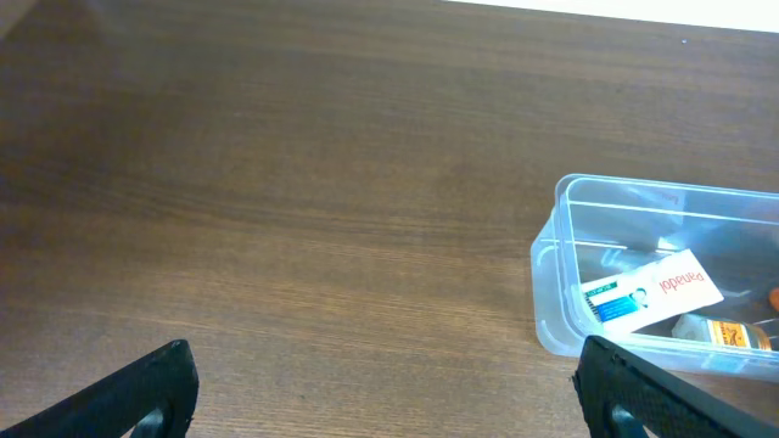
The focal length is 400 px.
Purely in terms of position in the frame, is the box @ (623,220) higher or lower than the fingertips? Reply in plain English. In the frame, the box @ (623,220) appears higher than the fingertips.
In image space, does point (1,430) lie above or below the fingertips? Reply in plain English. Point (1,430) appears below the fingertips in the image.
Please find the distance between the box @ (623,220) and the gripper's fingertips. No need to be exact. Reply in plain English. Estimated at 34 cm.
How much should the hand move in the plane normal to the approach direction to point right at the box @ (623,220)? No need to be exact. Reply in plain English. It's 21 cm to the right and 8 cm down.
